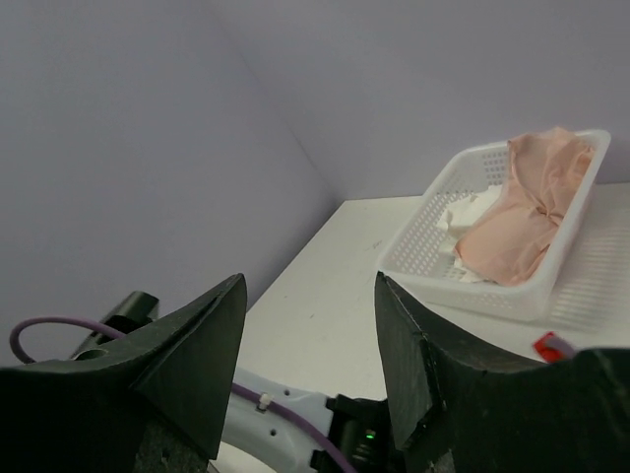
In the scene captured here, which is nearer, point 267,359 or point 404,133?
point 267,359

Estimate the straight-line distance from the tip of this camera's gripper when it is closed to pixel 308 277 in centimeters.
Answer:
77.5

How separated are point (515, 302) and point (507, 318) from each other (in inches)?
3.09

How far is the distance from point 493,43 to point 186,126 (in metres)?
0.652

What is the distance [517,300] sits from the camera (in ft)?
1.521

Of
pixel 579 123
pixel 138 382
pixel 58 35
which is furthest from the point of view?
pixel 58 35

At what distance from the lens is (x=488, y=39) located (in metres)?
0.596

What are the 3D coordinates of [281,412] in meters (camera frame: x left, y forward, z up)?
(0.033, 0.305, -0.141)

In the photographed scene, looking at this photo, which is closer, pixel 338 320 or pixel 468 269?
pixel 468 269

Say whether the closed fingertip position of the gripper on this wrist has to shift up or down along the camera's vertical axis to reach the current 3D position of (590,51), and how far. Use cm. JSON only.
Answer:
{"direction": "up", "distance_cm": 27.1}

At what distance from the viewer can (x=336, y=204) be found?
1171mm

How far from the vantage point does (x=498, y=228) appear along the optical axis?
60.9 cm

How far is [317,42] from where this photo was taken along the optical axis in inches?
31.48

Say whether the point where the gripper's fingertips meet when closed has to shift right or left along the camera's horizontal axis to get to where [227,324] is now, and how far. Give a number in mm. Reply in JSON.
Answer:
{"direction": "left", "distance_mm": 24}

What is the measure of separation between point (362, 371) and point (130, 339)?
57.1 centimetres

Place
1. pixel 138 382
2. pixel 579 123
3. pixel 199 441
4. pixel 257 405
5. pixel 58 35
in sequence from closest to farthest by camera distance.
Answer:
pixel 138 382
pixel 199 441
pixel 257 405
pixel 579 123
pixel 58 35

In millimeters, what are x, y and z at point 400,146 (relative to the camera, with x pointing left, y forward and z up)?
(-172, 863, 196)

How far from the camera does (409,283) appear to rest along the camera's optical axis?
560 millimetres

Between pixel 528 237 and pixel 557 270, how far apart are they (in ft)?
0.235

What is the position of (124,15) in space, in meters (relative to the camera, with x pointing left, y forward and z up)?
(0.416, 0.803, 0.459)

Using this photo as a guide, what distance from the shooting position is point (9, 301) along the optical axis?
2.256 ft

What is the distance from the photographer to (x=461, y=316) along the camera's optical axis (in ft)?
1.935

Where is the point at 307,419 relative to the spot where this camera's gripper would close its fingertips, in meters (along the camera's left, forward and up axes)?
(0.007, 0.161, -0.130)

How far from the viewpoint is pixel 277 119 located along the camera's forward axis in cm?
104.2

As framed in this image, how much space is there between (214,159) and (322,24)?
1.282 ft

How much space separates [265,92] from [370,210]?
0.415 m

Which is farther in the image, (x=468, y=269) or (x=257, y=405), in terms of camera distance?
(x=468, y=269)
